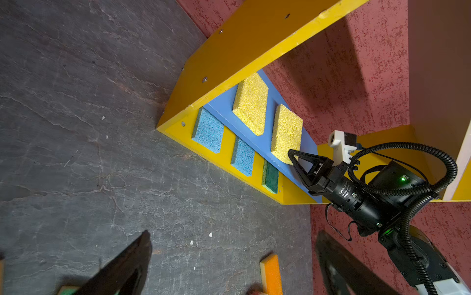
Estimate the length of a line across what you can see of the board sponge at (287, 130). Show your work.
Physical size ≈ 13.0 cm
Opposite edges: (283, 162), (290, 110)
Size in the image = √((290 - 283)² + (162 - 110)²) = 52 px
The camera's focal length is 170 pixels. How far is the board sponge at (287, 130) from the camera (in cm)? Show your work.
Depth = focal length · physical size / size in the image = 170 · 13.0 / 52 = 42.5 cm
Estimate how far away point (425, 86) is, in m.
0.295
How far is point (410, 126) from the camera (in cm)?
45.8
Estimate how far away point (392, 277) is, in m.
0.592
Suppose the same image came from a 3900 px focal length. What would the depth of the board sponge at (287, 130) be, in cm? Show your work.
Depth = focal length · physical size / size in the image = 3900 · 13.0 / 52 = 975.0 cm
